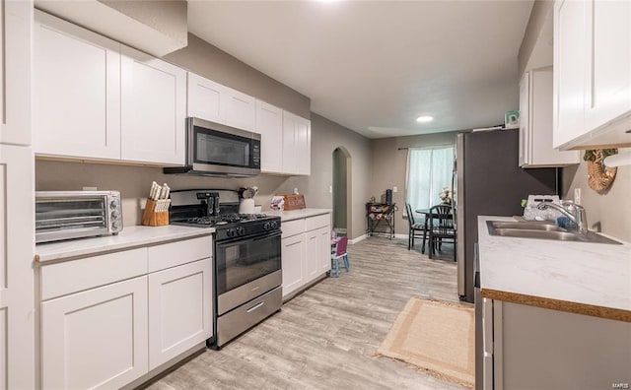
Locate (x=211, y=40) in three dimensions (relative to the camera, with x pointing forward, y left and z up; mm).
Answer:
(2480, 898, 1333)

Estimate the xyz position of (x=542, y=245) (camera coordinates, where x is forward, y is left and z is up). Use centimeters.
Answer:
(144, -114, -25)

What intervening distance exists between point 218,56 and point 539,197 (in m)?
3.15

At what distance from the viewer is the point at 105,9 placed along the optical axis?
60.7 inches

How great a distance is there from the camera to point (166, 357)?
1.78 metres

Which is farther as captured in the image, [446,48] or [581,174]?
[446,48]

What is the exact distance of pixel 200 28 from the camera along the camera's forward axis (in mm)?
2281

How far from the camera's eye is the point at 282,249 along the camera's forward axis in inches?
112

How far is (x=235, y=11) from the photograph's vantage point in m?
2.05

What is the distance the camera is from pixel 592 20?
92 centimetres

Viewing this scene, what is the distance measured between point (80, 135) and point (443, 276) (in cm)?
402

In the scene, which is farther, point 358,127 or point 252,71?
point 358,127

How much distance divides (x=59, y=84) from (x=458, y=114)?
199 inches

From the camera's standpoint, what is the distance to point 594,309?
74cm

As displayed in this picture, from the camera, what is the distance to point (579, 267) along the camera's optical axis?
41.9 inches

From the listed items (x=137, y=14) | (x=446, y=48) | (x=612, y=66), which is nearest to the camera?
(x=612, y=66)

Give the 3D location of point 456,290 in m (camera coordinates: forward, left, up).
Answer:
(3.29, -1.62, -1.09)

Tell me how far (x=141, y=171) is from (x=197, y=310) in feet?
3.71

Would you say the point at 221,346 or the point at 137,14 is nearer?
the point at 137,14

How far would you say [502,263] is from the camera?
114 centimetres

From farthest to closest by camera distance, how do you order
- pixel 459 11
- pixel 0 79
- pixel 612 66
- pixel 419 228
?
pixel 419 228
pixel 459 11
pixel 0 79
pixel 612 66

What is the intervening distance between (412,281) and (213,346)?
2.49 metres

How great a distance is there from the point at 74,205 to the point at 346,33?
2.24m
